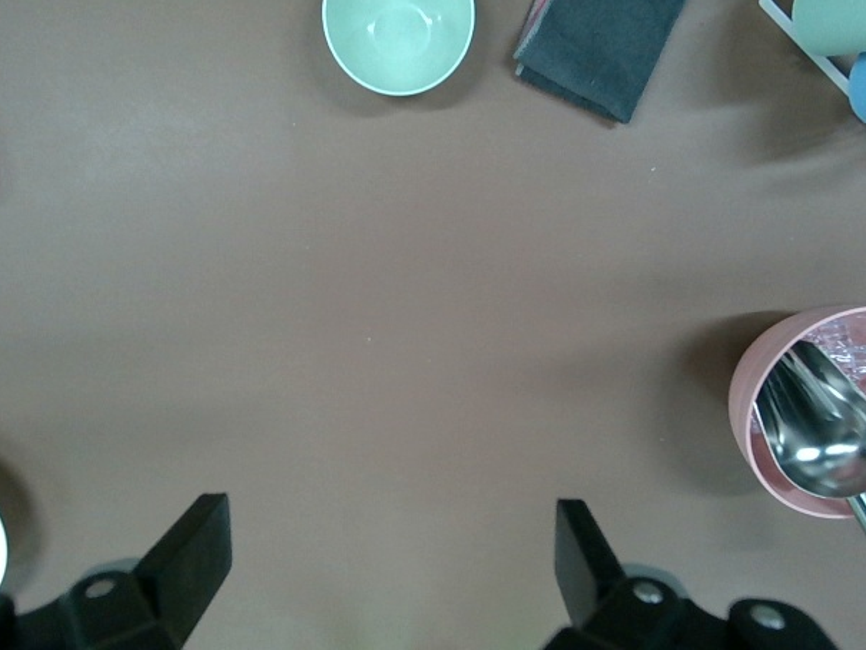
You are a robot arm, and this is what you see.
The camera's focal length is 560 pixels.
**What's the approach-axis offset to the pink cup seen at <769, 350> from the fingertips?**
0.312 meters

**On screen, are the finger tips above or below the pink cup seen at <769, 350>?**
Below

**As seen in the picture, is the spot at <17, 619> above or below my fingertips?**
Below

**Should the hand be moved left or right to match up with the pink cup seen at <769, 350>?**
Right

